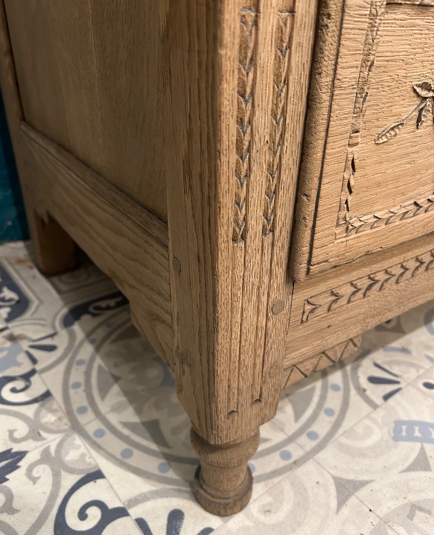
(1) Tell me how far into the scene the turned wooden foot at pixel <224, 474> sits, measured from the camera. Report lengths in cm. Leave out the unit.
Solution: 77.9
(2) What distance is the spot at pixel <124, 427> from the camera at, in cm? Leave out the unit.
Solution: 92.7
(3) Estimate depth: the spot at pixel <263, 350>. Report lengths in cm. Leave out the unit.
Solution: 69.3
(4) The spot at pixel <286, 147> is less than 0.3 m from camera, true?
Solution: no
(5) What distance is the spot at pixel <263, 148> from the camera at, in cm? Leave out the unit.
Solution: 58.3
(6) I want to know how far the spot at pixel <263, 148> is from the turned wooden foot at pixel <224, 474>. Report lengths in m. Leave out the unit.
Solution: 0.416
